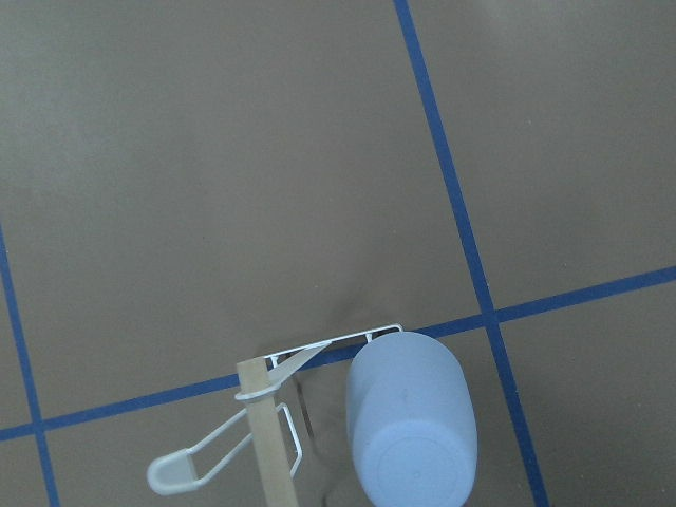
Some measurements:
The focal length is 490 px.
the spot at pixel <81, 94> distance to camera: 47.1 centimetres
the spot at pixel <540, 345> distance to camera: 39.0 centimetres
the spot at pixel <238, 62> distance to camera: 44.6 centimetres
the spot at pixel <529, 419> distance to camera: 38.8 centimetres
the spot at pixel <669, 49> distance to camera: 38.4 centimetres
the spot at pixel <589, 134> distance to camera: 39.1 centimetres
